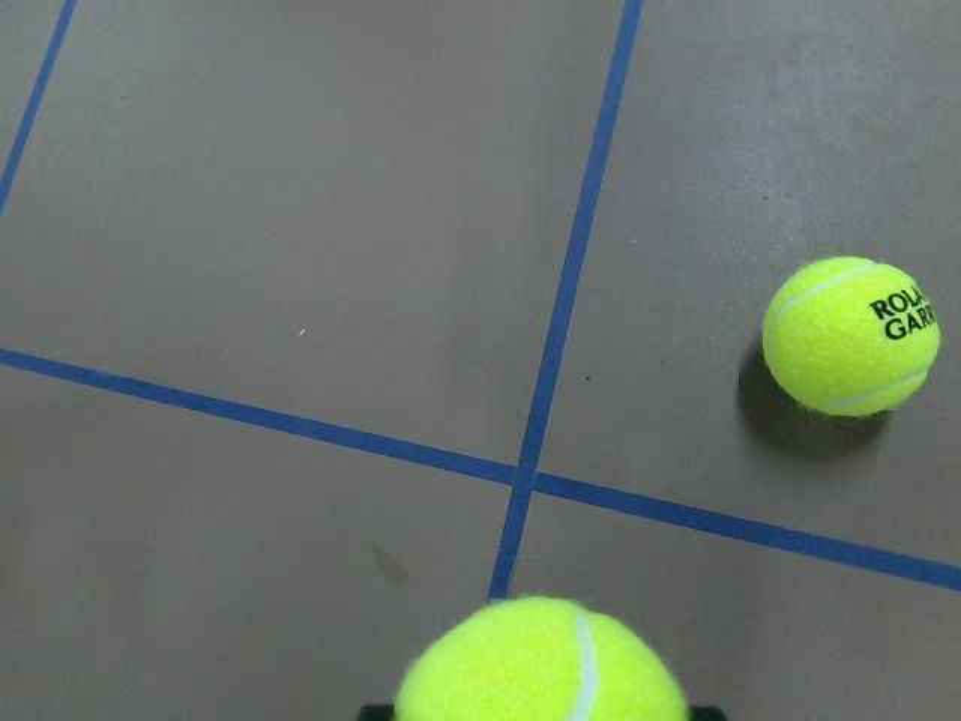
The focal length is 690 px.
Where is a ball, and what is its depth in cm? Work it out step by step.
Pixel: (852, 334)
Edge pixels: (851, 257), (851, 415)
Size in the image = 415 - 257 = 158 px
True size: about 6.6 cm
Depth = focal length * true size / size in the image = 690 * 6.6 / 158 = 28.8 cm
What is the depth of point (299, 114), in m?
0.43
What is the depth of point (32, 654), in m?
0.40
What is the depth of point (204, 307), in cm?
42.1
